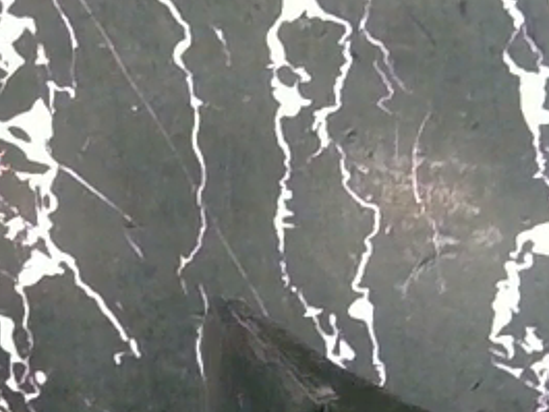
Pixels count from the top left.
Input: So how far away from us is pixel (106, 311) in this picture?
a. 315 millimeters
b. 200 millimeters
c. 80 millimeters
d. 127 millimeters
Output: a.
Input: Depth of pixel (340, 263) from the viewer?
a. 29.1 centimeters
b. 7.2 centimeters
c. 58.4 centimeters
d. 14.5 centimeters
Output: a.
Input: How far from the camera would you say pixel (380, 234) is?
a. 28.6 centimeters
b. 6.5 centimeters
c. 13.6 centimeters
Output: a.
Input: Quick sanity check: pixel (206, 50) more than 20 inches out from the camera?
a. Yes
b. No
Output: b.
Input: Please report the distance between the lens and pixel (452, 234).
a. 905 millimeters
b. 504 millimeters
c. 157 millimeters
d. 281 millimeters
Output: d.
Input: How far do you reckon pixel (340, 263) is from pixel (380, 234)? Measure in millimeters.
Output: 15 millimeters
